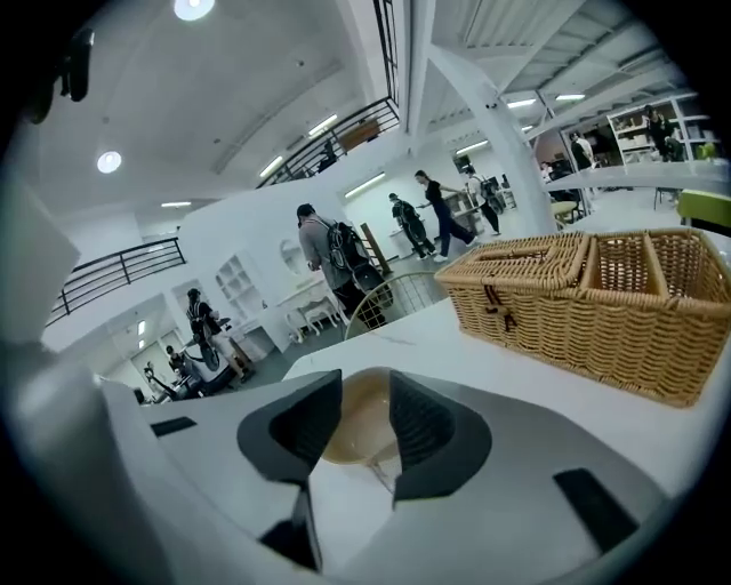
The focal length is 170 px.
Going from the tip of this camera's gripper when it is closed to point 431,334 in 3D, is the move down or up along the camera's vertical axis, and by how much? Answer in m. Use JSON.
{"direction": "down", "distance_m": 0.027}

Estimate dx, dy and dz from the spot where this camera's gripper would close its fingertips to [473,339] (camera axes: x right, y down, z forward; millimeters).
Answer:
(163, 21, 112)

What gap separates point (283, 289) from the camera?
2.817 metres

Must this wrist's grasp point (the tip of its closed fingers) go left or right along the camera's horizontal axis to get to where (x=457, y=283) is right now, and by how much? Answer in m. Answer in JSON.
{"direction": "right", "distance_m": 0.125}

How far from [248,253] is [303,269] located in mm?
1127

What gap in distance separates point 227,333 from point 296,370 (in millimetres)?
3567

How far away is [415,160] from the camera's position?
3.912 m

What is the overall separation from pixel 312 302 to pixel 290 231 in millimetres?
1160

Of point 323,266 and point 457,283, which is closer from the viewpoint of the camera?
point 457,283

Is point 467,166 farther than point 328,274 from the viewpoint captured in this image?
Yes

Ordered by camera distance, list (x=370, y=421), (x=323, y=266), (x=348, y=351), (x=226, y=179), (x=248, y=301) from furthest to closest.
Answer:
(x=226, y=179), (x=248, y=301), (x=323, y=266), (x=348, y=351), (x=370, y=421)

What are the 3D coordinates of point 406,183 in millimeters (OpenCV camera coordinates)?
(1108, -2864, 4185)

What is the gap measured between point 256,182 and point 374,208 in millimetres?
6057

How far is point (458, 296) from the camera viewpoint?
217 millimetres

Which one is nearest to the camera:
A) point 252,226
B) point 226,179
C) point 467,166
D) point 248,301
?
point 252,226

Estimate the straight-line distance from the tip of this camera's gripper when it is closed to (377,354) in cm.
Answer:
22.4

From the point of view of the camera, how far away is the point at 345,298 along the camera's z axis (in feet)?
5.268

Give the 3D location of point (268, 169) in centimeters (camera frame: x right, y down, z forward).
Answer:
(-392.8, -487.0, 566.8)

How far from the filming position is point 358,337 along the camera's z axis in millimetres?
425

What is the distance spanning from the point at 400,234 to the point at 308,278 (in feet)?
9.163

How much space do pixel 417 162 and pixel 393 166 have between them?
2.154 feet

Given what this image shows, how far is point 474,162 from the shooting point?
3.765 m

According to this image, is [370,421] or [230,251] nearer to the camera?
[370,421]

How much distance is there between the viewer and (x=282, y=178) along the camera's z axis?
3766mm

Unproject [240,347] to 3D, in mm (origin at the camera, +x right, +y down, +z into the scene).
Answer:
(-2443, 1159, 2846)

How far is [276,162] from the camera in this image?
5528 mm

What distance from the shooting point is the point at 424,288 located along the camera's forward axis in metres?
2.300
